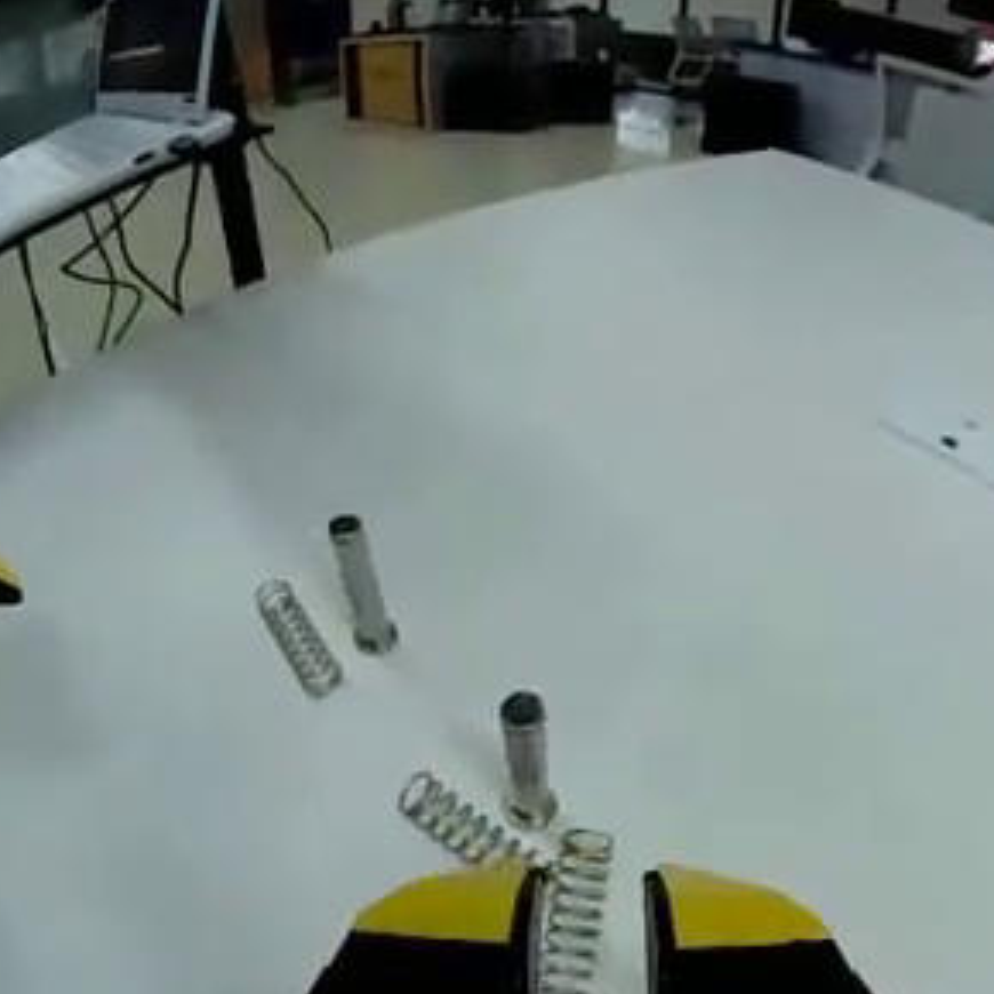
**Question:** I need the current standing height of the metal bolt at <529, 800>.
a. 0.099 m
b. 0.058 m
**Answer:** b. 0.058 m

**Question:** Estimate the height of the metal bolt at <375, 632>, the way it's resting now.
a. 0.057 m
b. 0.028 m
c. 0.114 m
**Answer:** a. 0.057 m

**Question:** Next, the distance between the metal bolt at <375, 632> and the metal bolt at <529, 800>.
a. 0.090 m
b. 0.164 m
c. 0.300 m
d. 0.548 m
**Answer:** a. 0.090 m

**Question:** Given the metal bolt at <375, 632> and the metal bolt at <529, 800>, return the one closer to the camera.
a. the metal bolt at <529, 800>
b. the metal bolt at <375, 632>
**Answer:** a. the metal bolt at <529, 800>

